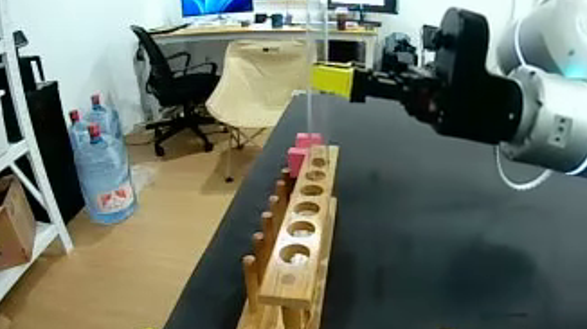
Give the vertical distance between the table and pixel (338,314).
0 mm
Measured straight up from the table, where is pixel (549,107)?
189 mm
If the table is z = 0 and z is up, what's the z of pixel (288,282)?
83 mm
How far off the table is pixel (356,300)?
0 mm
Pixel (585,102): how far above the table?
198 mm
